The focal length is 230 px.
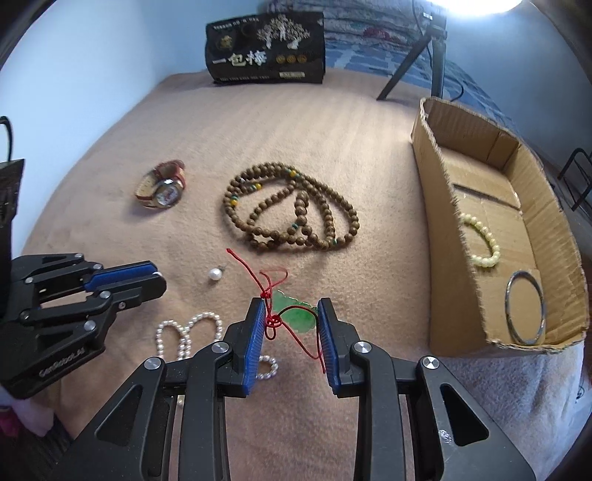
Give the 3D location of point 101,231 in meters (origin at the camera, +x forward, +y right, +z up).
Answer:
(0.203, -0.227, 0.018)

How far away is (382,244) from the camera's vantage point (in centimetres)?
16.9

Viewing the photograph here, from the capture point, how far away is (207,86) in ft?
1.28

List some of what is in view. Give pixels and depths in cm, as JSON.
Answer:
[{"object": "cardboard box", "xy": [437, 237], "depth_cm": 14.3}, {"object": "jade pendant", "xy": [296, 315], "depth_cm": 14.7}]

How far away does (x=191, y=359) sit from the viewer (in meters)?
0.07

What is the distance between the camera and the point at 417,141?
20.2 cm

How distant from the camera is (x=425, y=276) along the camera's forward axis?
0.499 ft

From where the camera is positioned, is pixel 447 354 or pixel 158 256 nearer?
pixel 447 354

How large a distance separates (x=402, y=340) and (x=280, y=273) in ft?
0.33

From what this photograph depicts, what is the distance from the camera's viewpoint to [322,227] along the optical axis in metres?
0.18

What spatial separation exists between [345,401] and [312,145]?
0.24m

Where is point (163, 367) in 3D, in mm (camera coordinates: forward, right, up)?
(62, -45, -43)

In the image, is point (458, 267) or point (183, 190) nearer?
point (458, 267)

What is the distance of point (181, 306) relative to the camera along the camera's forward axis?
0.15 m

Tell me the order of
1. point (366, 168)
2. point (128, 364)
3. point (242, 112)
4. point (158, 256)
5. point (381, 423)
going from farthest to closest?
point (242, 112) → point (366, 168) → point (158, 256) → point (128, 364) → point (381, 423)

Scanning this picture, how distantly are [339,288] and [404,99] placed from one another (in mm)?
378

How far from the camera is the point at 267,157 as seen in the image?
23.2 centimetres

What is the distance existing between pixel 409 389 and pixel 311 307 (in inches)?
3.63
